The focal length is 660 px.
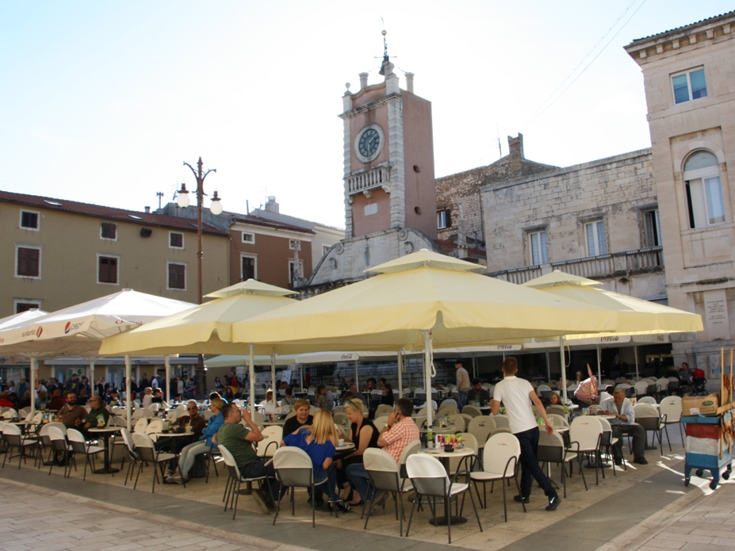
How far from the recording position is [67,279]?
3210 centimetres

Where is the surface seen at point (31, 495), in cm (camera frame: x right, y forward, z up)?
(-464, 915, -304)

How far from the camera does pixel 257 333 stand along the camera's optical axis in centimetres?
767

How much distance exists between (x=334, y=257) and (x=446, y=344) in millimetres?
20576

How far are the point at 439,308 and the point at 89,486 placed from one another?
21.2ft

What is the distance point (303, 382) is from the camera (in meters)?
29.2

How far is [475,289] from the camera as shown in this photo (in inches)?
279

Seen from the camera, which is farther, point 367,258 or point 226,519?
point 367,258

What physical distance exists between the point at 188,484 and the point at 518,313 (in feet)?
18.4

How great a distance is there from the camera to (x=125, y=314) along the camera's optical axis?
10891 millimetres

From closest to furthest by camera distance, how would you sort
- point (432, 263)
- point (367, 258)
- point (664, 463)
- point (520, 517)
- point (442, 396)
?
point (520, 517) < point (432, 263) < point (664, 463) < point (442, 396) < point (367, 258)

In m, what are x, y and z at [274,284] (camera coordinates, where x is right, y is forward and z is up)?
(-5.70, 40.67, -0.53)

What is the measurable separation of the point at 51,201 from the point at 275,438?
28.8 meters

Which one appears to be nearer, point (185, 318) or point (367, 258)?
point (185, 318)

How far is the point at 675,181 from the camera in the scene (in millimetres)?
20752

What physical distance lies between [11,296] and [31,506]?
24897 mm

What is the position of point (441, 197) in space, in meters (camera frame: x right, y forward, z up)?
(4.60, 41.18, 4.90)

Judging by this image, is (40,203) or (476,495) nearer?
(476,495)

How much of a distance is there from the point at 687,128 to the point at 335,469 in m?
18.0

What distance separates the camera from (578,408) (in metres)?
11.6

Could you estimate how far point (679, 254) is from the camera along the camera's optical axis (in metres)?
20.5

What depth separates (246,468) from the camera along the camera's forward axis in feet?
24.5

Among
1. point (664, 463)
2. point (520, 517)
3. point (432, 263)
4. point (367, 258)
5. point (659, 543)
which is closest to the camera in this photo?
point (659, 543)
